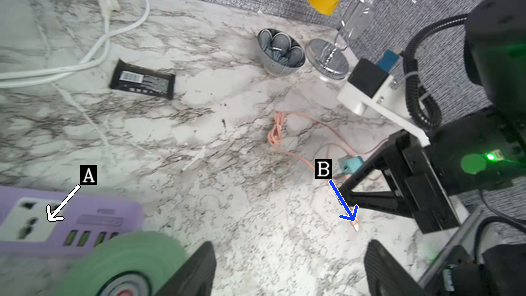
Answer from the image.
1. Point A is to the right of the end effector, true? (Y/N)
N
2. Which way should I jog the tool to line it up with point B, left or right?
right
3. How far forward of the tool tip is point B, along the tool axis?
7.7 in
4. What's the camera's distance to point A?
7.1 in
